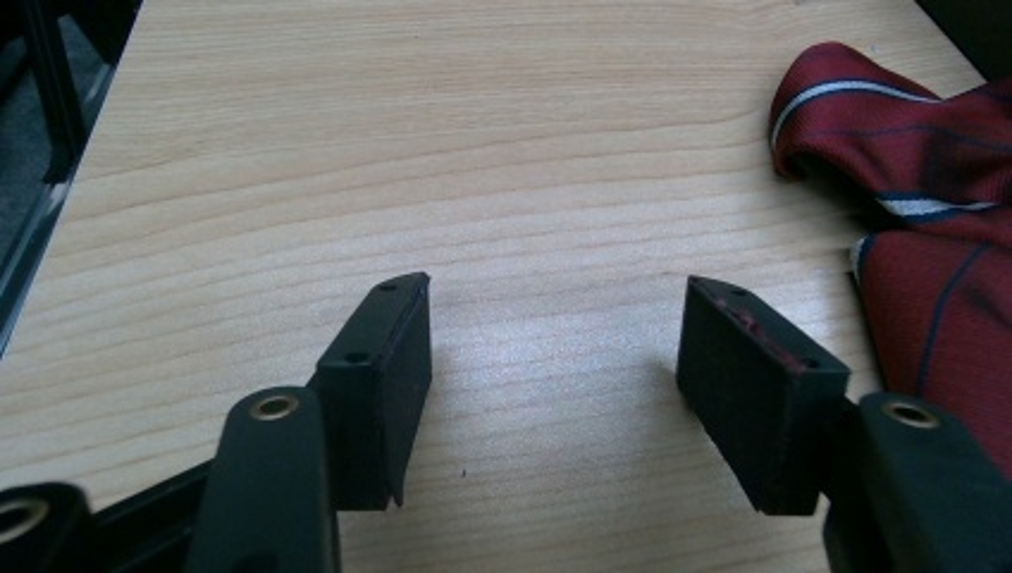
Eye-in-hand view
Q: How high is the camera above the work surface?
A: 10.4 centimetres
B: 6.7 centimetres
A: A
